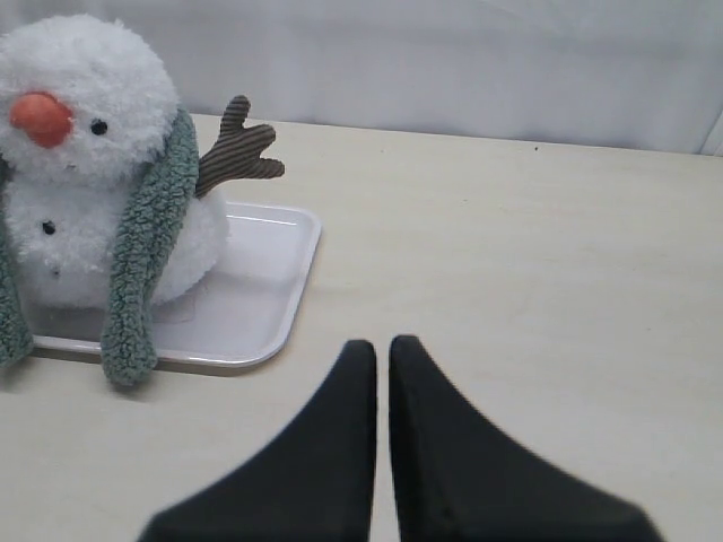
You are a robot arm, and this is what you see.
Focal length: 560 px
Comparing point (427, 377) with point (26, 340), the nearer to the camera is point (427, 377).
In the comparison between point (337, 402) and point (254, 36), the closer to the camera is point (337, 402).
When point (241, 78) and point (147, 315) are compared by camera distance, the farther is point (241, 78).
